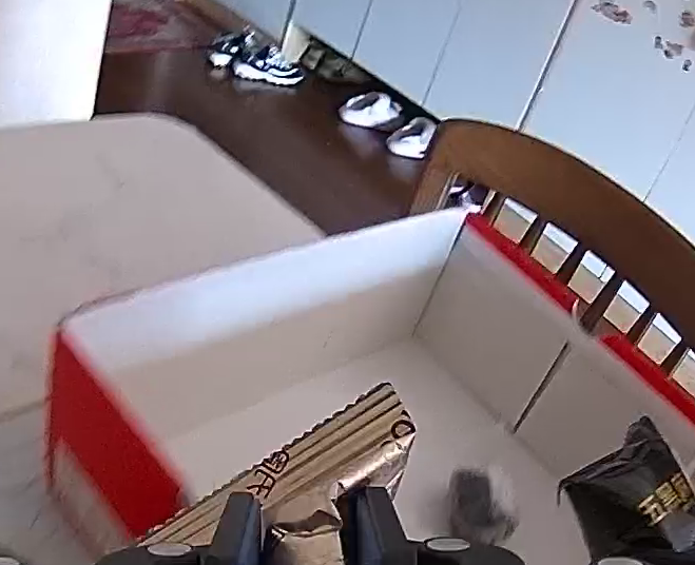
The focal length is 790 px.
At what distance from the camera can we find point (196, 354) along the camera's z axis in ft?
1.27

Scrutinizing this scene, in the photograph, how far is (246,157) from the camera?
2.28 metres

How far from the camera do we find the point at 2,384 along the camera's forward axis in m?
0.41

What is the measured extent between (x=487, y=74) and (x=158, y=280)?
188.0 cm

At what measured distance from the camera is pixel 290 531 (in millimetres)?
131

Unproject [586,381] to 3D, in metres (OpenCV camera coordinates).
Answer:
(0.143, 0.058, 0.454)

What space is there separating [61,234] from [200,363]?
19.5 centimetres

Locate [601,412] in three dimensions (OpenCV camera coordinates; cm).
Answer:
(15.3, 7.6, 45.2)

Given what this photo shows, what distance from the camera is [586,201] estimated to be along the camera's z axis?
0.82 meters

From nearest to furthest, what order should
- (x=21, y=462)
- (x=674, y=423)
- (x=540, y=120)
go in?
(x=21, y=462), (x=674, y=423), (x=540, y=120)

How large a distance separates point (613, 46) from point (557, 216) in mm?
1294

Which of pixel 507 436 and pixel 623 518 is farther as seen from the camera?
pixel 507 436

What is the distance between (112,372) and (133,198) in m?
0.27

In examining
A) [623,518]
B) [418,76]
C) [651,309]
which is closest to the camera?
[623,518]

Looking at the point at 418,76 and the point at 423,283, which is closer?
the point at 423,283

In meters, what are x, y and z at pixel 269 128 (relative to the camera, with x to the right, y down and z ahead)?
(-0.245, -0.491, 2.466)

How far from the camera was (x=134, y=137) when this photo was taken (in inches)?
25.80

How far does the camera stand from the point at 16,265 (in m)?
0.49

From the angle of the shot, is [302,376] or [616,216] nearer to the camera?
[302,376]

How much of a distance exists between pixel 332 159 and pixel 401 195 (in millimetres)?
244

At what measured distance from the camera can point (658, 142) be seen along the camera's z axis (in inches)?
74.62

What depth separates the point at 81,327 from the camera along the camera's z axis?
0.32 meters

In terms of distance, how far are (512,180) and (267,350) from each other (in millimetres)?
503
